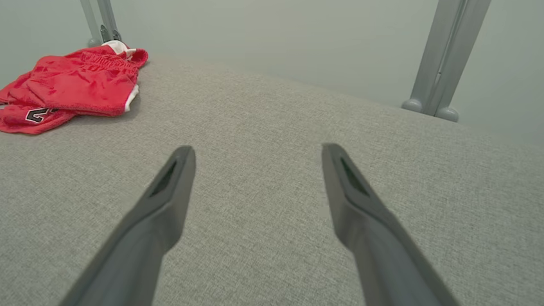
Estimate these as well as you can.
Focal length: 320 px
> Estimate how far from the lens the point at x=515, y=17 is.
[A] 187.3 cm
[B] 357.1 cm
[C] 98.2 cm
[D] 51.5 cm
D
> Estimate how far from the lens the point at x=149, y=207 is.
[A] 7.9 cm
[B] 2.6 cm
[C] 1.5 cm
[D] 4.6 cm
A
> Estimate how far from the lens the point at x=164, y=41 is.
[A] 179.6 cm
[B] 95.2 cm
B
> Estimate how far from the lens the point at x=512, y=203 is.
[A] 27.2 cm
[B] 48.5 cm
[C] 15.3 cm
A
